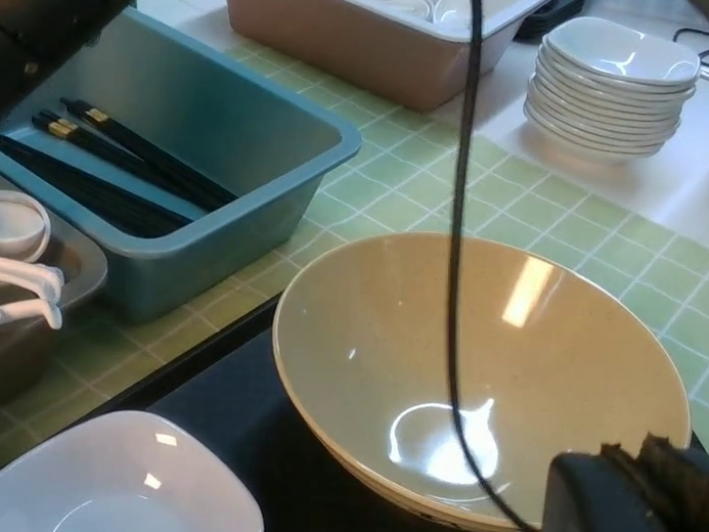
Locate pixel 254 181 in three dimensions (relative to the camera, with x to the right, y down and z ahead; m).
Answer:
(-0.078, -0.066, 0.717)

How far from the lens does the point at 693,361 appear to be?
2.199 ft

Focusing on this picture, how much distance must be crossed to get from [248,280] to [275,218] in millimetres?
50

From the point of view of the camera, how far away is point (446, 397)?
57.7 centimetres

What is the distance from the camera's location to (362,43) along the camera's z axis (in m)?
0.880

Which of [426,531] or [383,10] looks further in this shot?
[383,10]

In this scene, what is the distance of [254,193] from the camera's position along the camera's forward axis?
1.897 feet

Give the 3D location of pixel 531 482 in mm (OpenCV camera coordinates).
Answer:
(99, 122, 529)

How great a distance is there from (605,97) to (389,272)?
334 millimetres

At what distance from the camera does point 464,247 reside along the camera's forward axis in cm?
59.7

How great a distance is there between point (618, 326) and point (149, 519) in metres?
0.287

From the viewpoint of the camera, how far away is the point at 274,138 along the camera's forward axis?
27.40 inches

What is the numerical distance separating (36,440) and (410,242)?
25.6cm

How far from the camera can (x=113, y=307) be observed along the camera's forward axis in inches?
23.09

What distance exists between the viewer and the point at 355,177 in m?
0.789

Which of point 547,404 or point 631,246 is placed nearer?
point 547,404

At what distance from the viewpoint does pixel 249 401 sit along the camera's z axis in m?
0.553

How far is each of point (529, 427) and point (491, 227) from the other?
0.799 feet

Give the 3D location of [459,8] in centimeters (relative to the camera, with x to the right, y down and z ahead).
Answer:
(10.9, -26.9, 98.8)

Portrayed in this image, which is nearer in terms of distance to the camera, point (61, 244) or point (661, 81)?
point (61, 244)

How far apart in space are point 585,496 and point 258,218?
51.7 cm
